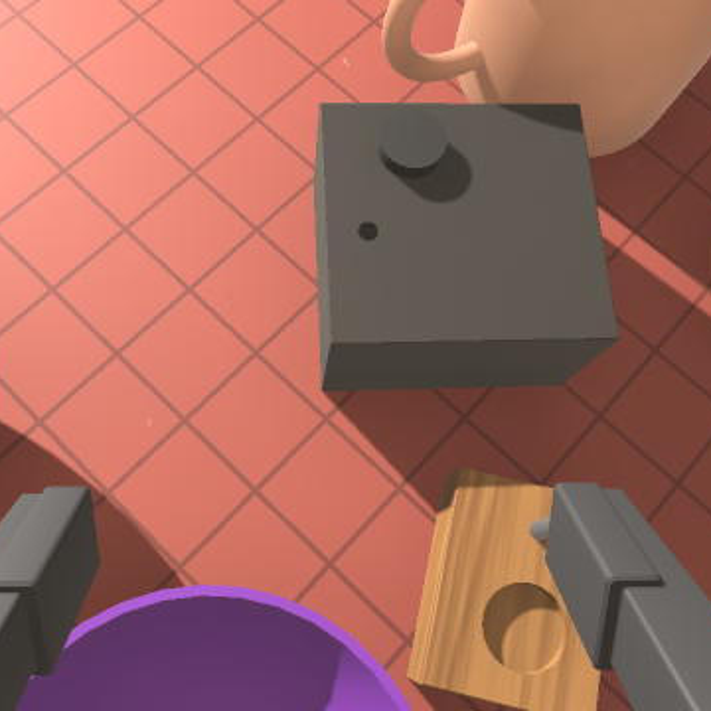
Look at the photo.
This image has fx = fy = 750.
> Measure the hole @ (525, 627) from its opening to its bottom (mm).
5 mm
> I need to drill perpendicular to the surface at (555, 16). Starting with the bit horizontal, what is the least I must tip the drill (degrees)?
1 deg
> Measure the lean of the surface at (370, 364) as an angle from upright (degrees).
0 deg
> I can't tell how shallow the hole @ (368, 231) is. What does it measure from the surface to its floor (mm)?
4 mm
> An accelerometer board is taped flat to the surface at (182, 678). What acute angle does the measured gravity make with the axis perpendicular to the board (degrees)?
29 deg
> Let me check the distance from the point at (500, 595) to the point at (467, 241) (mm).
110 mm
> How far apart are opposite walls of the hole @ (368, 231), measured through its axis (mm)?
7 mm
